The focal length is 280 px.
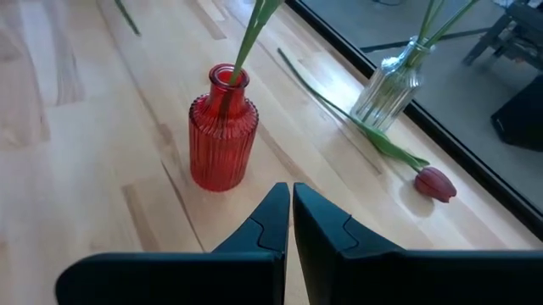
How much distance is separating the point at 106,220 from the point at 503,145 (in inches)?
94.74

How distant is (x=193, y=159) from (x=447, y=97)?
2366mm

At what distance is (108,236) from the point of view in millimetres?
235

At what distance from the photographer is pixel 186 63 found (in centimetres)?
39.4

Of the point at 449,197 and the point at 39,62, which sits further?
the point at 39,62

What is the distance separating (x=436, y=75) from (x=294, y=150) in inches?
95.70

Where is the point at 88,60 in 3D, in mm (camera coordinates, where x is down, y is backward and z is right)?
(-117, -357, -237)

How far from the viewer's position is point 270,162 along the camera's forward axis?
1.053 ft

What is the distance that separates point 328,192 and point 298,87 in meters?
0.178

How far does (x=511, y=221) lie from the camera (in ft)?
1.126

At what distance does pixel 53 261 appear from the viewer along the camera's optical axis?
21.6 centimetres

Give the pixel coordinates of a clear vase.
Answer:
[386,85]

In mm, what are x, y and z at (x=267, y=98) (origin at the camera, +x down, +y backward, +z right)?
(-71, -385, -3)

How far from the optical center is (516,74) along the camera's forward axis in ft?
8.470

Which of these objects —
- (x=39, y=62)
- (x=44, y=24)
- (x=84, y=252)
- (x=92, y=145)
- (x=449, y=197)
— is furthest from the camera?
(x=44, y=24)

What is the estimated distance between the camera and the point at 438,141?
40.3cm

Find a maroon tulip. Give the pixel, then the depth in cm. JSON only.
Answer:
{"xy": [434, 183], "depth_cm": 31.9}

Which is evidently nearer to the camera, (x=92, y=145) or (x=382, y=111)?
(x=92, y=145)

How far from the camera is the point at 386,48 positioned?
2351mm
